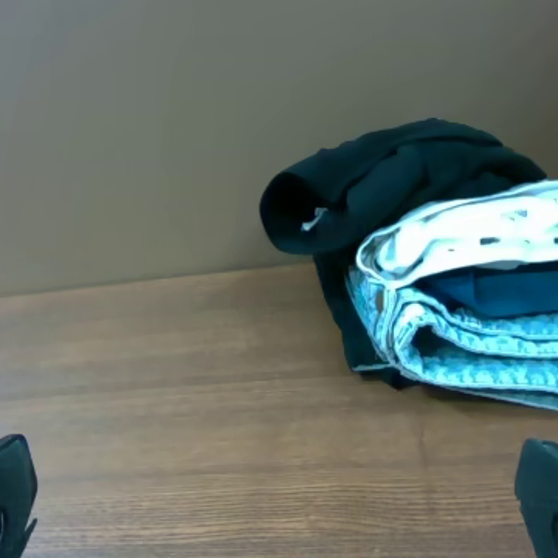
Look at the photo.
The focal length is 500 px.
the black garment near (x=544, y=287) distance from fingertips: 31.3 cm.
